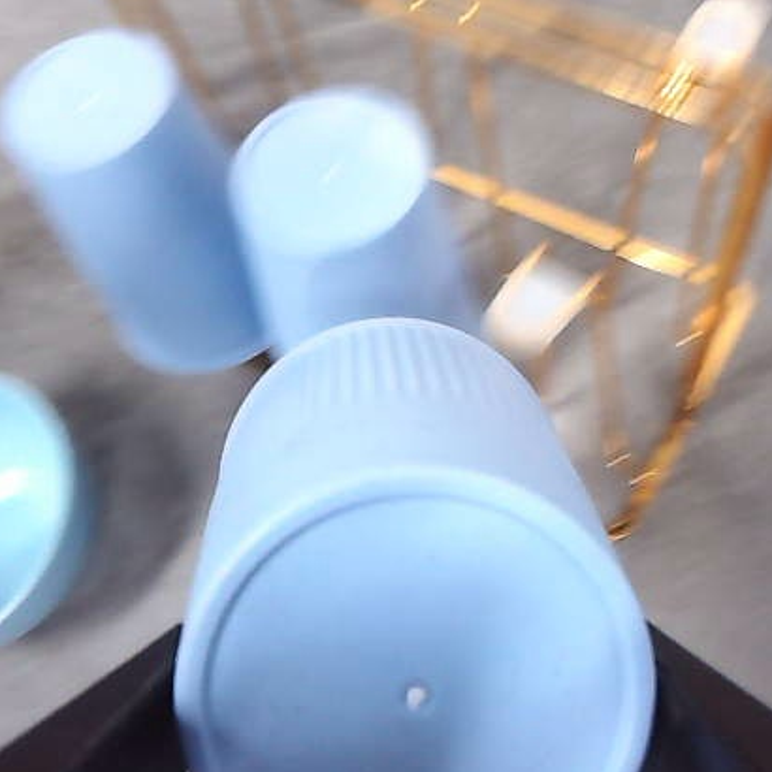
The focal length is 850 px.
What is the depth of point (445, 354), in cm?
12.9
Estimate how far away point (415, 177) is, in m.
0.236
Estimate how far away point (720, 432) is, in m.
0.340
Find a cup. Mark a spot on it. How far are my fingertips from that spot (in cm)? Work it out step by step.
Where the fingertips would meet: pixel (411, 651), depth ≈ 12.3 cm
Cup: pixel (417, 661), depth ≈ 9.6 cm
Ahead = object depth − fingertip depth = 9.6 − 12.3 = -2.7 cm
Right of the fingertips ≈ 0.0 cm
Down from the fingertips ≈ -0.5 cm
Total distance = √(ahead² + right² + down²) = √((-2.7)² + 0.0² + (-0.5)²) = 2.7 cm
